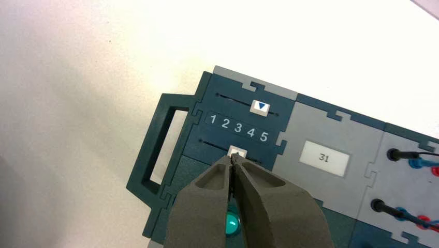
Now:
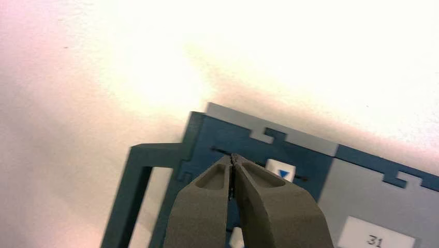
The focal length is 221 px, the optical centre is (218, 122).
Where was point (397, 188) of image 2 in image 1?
[336, 121]
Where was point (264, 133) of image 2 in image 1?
[250, 84]
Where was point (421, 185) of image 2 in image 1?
[351, 119]
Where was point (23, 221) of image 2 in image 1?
[63, 171]
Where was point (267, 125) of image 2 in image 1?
[252, 80]
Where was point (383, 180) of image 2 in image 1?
[327, 116]
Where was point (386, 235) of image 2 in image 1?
[331, 153]
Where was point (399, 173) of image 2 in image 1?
[337, 111]
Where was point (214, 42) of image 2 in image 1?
[218, 39]
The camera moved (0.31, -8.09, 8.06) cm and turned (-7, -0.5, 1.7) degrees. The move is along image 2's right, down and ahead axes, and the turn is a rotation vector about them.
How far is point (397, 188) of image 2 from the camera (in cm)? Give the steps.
Same point in image 1: (336, 121)
Lens distortion: small
With the camera's turn undone = (336, 121) rotated by (7, 0.5, -1.7) degrees = (339, 90)
Disparity in y = 90 - 188 = -98 px
Pixels from centre = 90 - 122 = -32 px
Depth = (focal length * move down - pixels from centre * move ahead) / disparity = (221 * (-8.09) - (-32) * 8.06) / (-98) = (-1787.89 - (-257.92)) / (-98) = -1529.97 / (-98) = 15.6 cm
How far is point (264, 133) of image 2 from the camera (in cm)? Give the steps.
Same point in image 1: (250, 84)
Lens distortion: small
With the camera's turn undone = (250, 84) rotated by (7, 0.5, -1.7) degrees = (251, 54)
Disparity in y = 54 - 133 = -79 px
Pixels from centre = 54 - 122 = -68 px
Depth = (focal length * move down - pixels from centre * move ahead) / disparity = (221 * (-8.09) - (-68) * 8.06) / (-79) = (-1787.89 - (-548.08)) / (-79) = -1239.81 / (-79) = 15.7 cm
